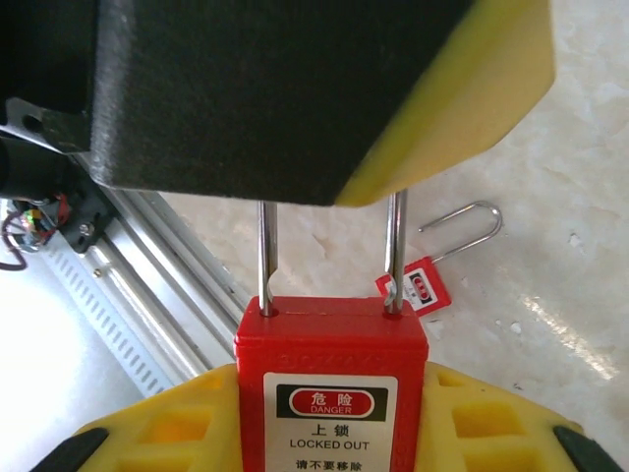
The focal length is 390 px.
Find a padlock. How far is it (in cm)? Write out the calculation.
Pixel: (330, 368)
Edges: (234, 343), (423, 330)
Size in the image = √((423 - 234)² + (343 - 330)²) = 189 px
True size ≈ 3.8 cm
Distance from the camera = focal length · true size / size in the image = 390 · 3.8 / 189 = 7.8 cm
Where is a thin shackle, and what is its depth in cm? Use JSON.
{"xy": [482, 204], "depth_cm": 28.5}
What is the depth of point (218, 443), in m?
0.06
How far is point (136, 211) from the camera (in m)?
0.40
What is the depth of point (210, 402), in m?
0.07
